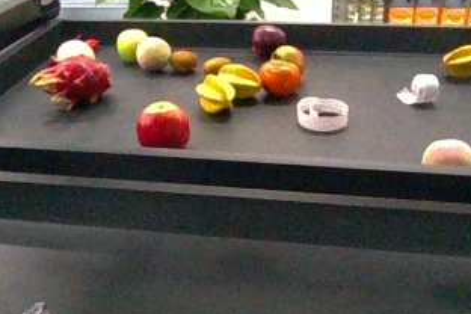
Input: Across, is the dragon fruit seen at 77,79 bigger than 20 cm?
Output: No.
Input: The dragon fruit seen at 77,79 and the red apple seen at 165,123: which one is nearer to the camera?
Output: That's the red apple.
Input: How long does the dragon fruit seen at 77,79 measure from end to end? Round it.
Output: I'd guess 14 cm.
